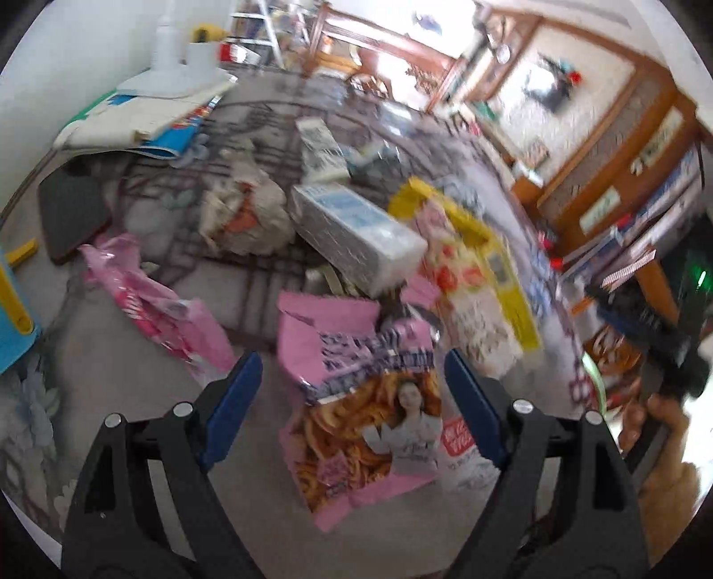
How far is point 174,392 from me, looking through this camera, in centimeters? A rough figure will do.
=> 14
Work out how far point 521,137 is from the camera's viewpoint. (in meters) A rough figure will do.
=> 2.52
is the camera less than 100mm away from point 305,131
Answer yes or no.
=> No.
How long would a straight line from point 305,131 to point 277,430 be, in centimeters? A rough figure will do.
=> 26
